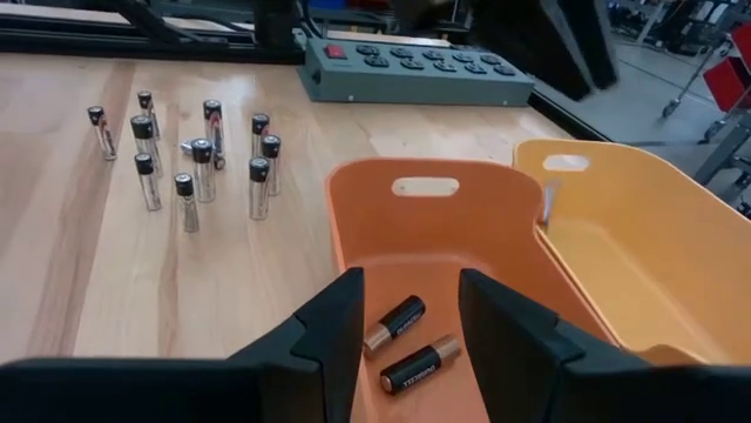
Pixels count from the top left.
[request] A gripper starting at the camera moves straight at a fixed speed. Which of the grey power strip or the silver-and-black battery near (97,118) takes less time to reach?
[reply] the silver-and-black battery
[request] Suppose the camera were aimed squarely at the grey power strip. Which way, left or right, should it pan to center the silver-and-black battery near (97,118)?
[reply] left
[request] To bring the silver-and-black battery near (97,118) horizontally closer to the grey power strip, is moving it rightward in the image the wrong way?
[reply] no
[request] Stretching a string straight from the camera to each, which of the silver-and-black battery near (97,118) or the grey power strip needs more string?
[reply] the grey power strip
